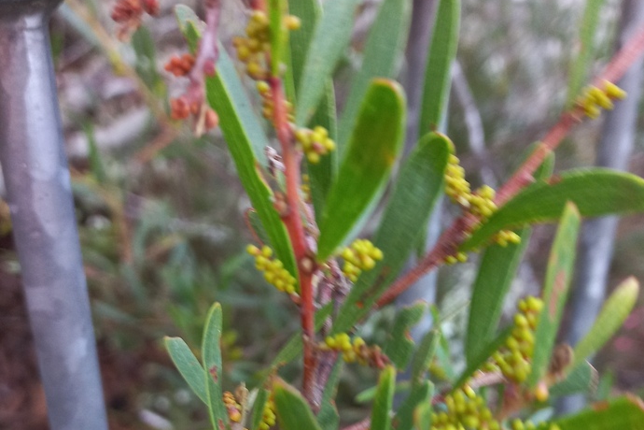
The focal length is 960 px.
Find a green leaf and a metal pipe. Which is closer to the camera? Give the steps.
Green leaf: at (242, 139), depth ≈ 27.9 cm
Metal pipe: at (604, 226), depth ≈ 66.8 cm
Depths: 27.9 < 66.8
Closer to the camera: green leaf
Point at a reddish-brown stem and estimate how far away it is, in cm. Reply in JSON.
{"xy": [534, 157], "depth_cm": 29.1}
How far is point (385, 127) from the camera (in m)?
0.24
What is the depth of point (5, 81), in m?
0.33
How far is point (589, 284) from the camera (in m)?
0.69
